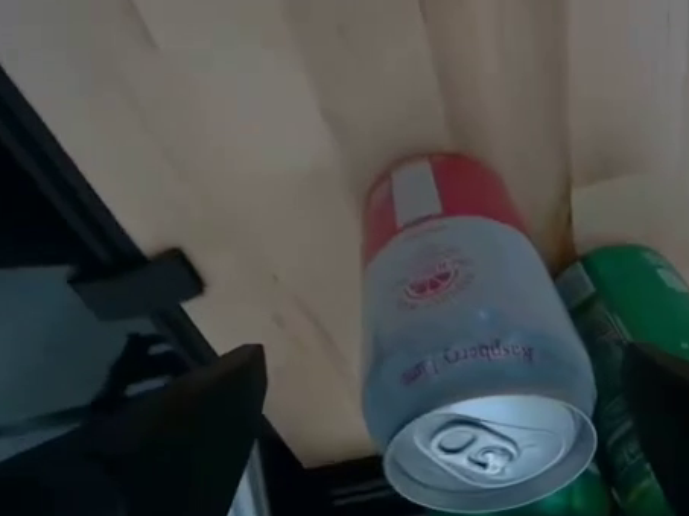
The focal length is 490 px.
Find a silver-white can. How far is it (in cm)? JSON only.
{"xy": [467, 350], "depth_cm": 11.7}
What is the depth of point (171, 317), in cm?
25.3
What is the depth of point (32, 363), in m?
0.273
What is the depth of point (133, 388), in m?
0.290
